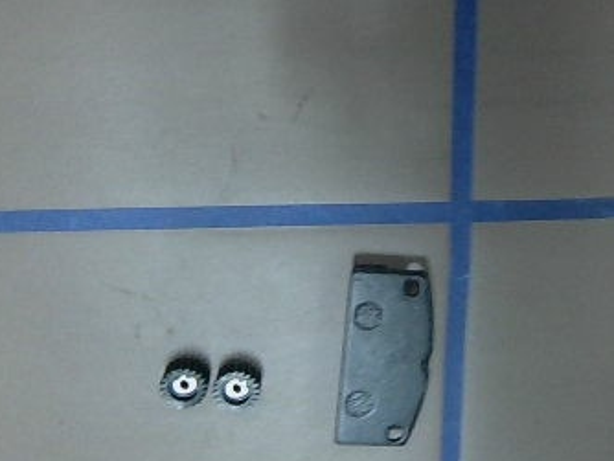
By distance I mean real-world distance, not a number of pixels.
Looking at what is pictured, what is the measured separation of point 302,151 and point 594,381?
19.2 cm

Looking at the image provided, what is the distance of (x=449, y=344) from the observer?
0.42m

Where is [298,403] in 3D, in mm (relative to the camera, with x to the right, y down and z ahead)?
(-4, 87, 435)

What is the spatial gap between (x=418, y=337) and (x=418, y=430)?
55mm

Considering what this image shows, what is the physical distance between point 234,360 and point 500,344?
5.26 inches

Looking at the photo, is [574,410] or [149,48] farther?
[574,410]

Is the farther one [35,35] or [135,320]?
[135,320]

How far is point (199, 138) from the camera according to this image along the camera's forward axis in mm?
398

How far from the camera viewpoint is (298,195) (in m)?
0.41

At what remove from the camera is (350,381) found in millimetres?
424

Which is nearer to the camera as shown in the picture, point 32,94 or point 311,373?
point 32,94

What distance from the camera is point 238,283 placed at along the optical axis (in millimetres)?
418

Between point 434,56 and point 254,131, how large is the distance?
8.9 cm

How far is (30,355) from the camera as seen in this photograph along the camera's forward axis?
432 mm

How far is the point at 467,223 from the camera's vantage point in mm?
406

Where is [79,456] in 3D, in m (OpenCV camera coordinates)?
(-0.113, 0.114, 0.447)

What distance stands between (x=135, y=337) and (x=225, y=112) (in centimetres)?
12.0

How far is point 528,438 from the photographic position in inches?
17.30

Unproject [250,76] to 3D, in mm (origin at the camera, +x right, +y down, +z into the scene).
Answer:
(-25, -70, 389)

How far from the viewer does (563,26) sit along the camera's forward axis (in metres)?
0.38

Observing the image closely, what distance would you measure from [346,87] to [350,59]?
13mm
